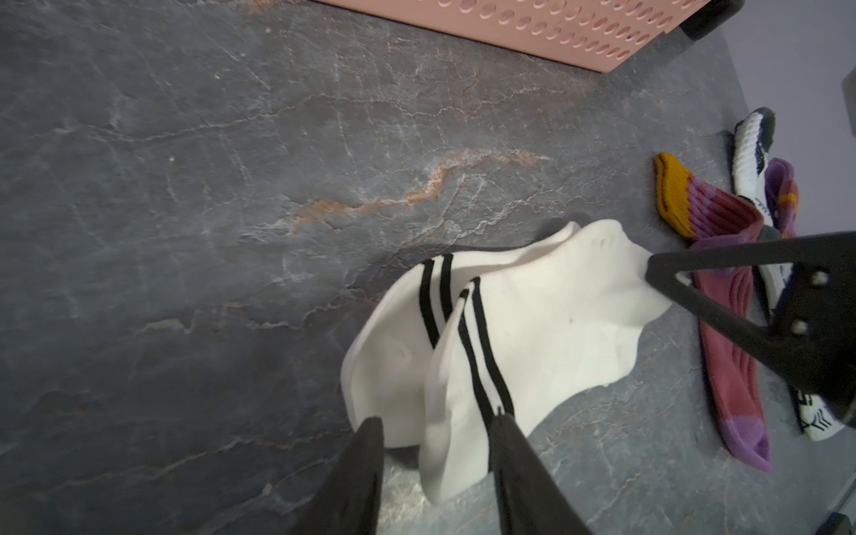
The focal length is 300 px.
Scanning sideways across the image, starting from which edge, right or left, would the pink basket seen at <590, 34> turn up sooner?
right

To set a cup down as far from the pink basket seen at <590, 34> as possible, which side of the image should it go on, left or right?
left

